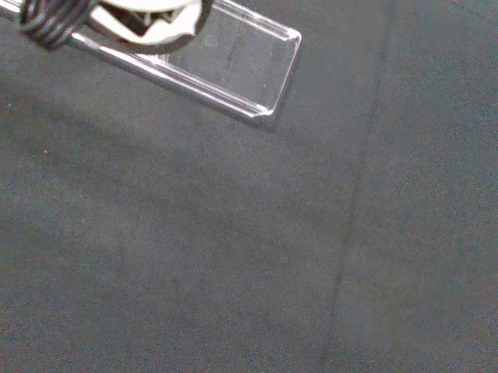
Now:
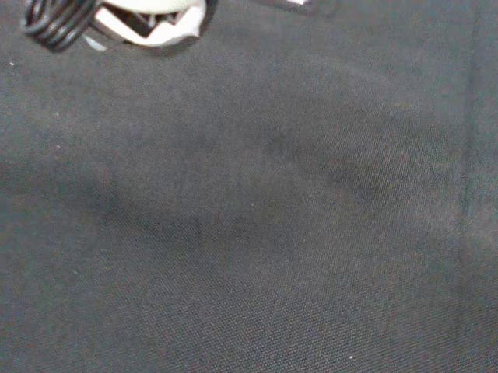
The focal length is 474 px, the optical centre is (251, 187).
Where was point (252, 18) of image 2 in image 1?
[217, 126]
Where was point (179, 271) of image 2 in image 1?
[162, 315]
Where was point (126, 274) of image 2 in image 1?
[129, 315]
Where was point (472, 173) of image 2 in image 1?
[347, 256]
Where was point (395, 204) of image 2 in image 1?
[298, 275]
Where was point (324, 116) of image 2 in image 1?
[260, 208]
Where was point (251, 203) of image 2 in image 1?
[209, 270]
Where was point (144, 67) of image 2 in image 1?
[141, 161]
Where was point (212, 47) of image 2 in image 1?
[189, 148]
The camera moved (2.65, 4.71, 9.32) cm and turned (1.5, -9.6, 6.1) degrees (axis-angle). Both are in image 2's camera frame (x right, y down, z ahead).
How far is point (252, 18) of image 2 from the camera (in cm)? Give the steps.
Same point in image 1: (217, 126)
Lens distortion: small
Without the rotation = (217, 126) rotated by (-1.5, 9.6, -6.1) degrees = (291, 138)
Parallax in y = 138 - 18 = 120 px
Pixels from centre = 138 - 187 = -49 px
Depth = (focal length · move down - pixels from centre · move ahead) / parallax = (474 · 4.71 - (-49) · 9.32) / 120 = (2232.54 - (-456.68)) / 120 = 2689.22 / 120 = 22.4 cm
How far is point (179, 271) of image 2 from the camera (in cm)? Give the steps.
Same point in image 1: (162, 315)
Lens distortion: small
Without the rotation = (162, 315) rotated by (-1.5, 9.6, -6.1) degrees = (257, 331)
Parallax in x = 257 - 179 = 78 px
Pixels from centre = 257 - 251 = 6 px
Depth = (focal length · move right - pixels from centre · move ahead) / parallax = (474 · 2.65 - 6 · 9.32) / 78 = (1256.1 - 55.92) / 78 = 1200.18 / 78 = 15.4 cm
